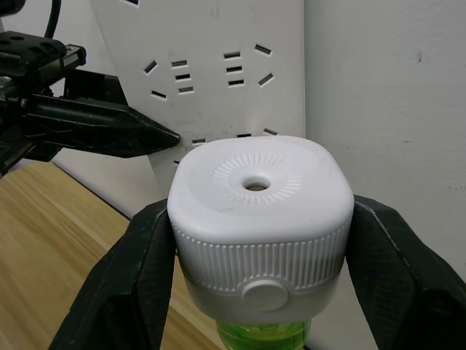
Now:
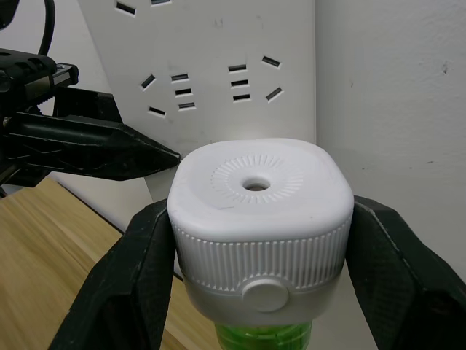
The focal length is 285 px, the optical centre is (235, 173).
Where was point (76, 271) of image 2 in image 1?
[75, 247]
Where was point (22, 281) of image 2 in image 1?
[23, 256]
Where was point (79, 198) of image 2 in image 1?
[74, 179]
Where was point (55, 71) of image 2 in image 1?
[65, 54]
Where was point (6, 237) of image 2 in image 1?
[4, 215]
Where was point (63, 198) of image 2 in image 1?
[59, 178]
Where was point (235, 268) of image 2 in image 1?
moved
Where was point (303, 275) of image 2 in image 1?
on the gripper
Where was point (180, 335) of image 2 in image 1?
[177, 305]
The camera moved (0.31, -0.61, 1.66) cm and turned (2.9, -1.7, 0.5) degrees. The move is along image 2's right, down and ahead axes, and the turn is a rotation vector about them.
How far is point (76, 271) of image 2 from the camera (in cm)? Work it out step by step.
Match in image 1: (75, 247)
Lens distortion: small
Without the rotation = (75, 247) rotated by (-2.9, 1.7, -0.5) degrees = (84, 263)
Disparity in x = 84 - 76 = 8 px, too small to triangulate
Depth ≈ 39.2 cm
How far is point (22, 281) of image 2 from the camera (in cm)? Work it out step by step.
Match in image 1: (23, 256)
Lens distortion: too large to triangulate
Depth ≈ 38.5 cm
